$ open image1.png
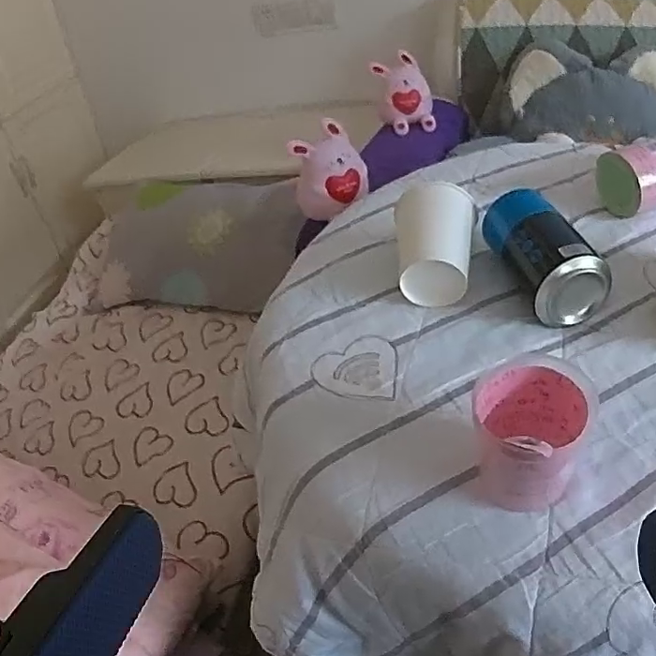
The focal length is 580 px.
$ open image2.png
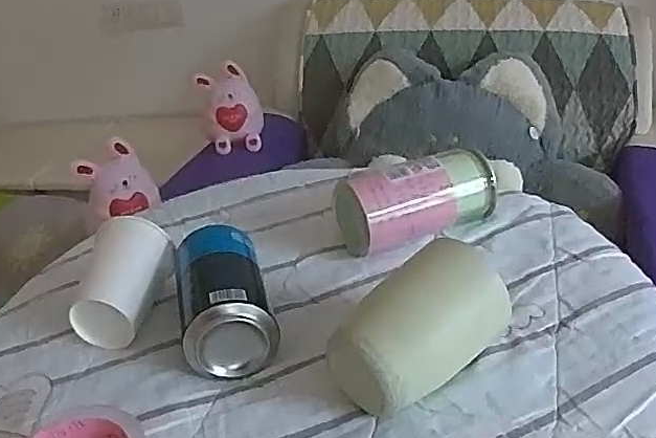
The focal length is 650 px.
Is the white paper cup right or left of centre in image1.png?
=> right
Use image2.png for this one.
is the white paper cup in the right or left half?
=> left
